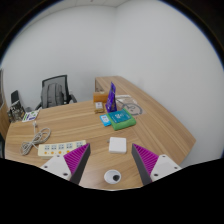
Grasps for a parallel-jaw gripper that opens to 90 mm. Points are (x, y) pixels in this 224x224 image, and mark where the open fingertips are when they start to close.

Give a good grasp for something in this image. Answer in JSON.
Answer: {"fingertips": [[108, 145], [126, 146]]}

